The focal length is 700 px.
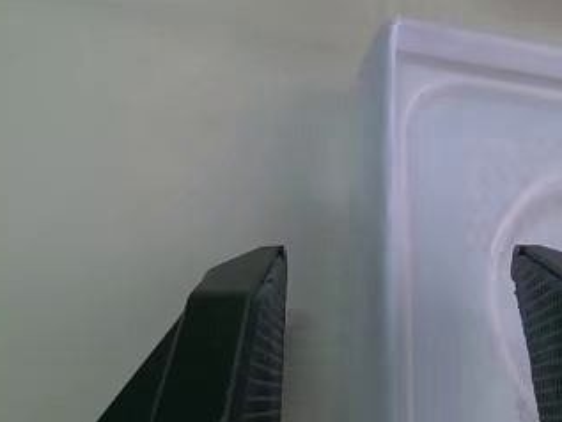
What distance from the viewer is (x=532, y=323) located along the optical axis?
0.09 meters

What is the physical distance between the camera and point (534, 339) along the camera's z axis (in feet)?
0.28

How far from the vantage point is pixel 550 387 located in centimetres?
8.0

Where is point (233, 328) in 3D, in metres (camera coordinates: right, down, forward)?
(-0.005, 0.012, 0.071)

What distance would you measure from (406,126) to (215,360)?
0.06 metres

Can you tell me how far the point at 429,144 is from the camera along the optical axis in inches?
4.55

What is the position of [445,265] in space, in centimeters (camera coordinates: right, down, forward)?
(2.6, 0.9, 10.8)

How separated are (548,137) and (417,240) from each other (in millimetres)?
34

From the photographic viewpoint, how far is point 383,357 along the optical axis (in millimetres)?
98

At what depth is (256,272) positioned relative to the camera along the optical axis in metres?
0.08

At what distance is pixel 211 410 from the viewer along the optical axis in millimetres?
63

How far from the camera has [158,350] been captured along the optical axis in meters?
0.07

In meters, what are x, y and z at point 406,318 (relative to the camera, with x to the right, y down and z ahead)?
(0.018, 0.015, 0.100)

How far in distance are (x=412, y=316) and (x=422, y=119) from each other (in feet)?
0.11

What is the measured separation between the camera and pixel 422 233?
110mm

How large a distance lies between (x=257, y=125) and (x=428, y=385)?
0.06 m
